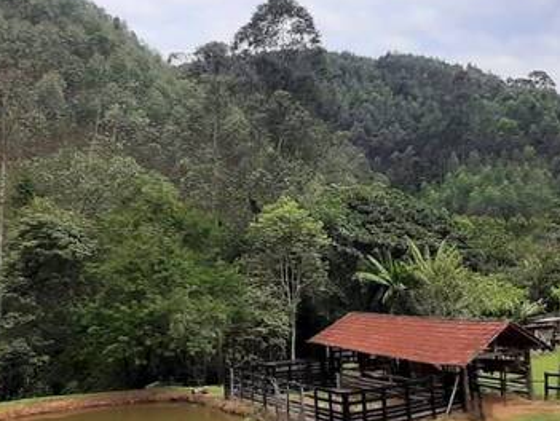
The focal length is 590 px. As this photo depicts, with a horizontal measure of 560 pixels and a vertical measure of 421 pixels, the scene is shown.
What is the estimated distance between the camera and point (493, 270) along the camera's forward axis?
33834mm

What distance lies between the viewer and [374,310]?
27.6 m

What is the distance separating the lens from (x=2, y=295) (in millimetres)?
22043

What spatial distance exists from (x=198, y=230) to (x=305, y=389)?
9697mm

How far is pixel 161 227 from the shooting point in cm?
2452

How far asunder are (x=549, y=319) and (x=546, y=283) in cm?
767

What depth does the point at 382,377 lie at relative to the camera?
1805 cm

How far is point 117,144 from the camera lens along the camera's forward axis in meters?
37.8

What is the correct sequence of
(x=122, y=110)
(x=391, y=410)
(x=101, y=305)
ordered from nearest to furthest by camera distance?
(x=391, y=410) → (x=101, y=305) → (x=122, y=110)

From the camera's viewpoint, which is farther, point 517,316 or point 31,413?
point 517,316

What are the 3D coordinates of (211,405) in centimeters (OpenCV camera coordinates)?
(-220, 633, 1903)

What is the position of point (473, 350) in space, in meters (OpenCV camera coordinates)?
(4.75, 3.43, 13.96)

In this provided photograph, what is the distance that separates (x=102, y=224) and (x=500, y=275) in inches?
837

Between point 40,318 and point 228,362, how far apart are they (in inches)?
290

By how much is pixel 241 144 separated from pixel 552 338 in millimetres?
20680

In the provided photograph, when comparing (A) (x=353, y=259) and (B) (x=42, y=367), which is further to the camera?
(A) (x=353, y=259)

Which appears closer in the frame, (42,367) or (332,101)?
(42,367)

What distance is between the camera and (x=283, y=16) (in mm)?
42810

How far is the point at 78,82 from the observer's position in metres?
45.8

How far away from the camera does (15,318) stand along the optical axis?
71.6ft

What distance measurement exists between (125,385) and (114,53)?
3757 centimetres

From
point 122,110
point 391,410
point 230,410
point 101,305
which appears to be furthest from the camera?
point 122,110

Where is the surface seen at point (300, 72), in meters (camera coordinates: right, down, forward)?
(1.59, -9.68, 43.00)
